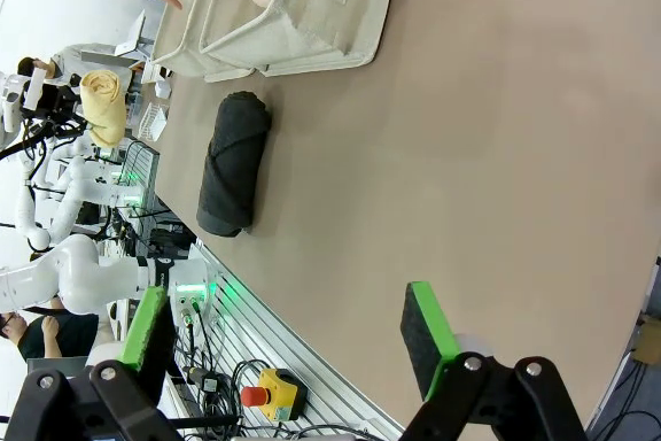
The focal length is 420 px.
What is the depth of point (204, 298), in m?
1.05
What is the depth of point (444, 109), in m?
0.34
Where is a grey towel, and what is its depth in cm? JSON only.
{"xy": [232, 164], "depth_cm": 57.9}
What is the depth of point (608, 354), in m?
0.19
